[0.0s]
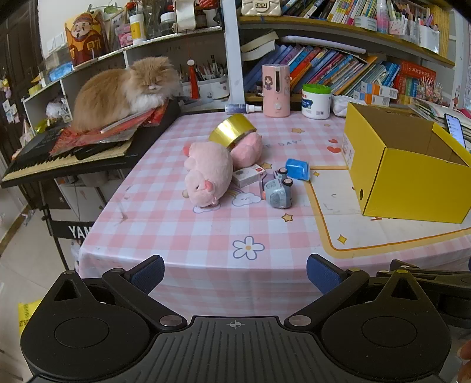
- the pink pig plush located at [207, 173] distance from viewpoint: 32 cm.
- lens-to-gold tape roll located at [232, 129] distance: 40 cm.
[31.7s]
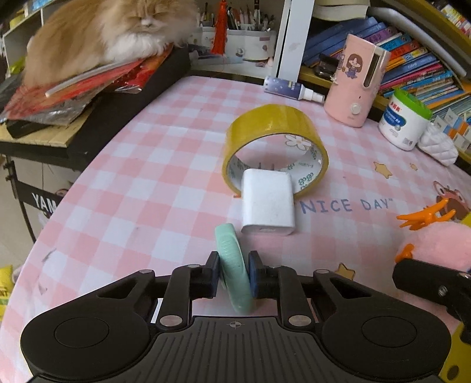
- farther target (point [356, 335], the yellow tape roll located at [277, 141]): The yellow tape roll located at [277, 141].
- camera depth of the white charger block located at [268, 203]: 18 cm.
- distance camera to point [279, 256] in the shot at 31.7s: 18 cm.
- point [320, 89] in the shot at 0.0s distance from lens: 56 cm.
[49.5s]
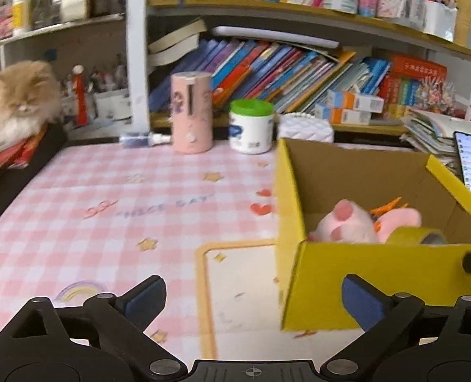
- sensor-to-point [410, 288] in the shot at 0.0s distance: 7 cm.
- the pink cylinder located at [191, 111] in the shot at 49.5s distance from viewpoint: 59 cm.
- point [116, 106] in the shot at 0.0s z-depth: 57 cm.
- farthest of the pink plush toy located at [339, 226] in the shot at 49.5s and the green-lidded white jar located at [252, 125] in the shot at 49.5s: The green-lidded white jar.
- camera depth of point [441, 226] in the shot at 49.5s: 35 cm.
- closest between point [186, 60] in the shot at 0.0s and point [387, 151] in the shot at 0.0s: Point [387, 151] in the shot at 0.0s.
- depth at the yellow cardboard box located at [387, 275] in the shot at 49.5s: 23 cm.
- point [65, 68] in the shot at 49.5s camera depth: 84 cm.
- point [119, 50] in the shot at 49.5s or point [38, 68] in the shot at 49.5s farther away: Point [119, 50] in the shot at 49.5s.
